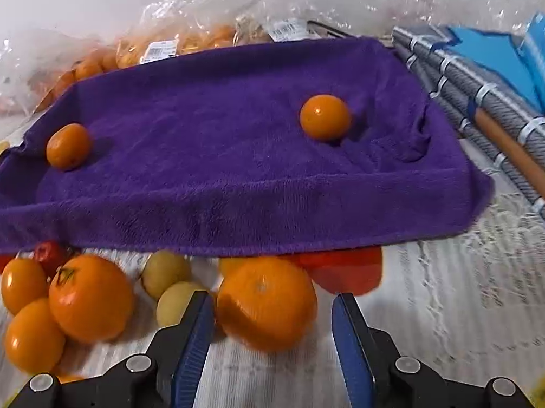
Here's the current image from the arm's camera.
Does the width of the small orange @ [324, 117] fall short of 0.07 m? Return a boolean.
True
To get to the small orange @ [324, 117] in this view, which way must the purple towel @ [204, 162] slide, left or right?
Right.
